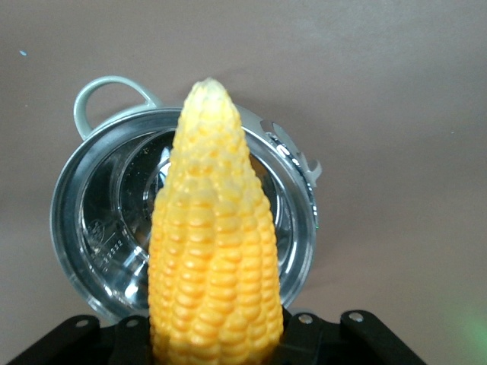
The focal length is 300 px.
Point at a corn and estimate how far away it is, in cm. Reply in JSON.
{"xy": [215, 311], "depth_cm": 8.9}
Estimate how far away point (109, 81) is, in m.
0.25
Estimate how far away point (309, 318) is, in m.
0.11
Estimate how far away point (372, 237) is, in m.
0.40
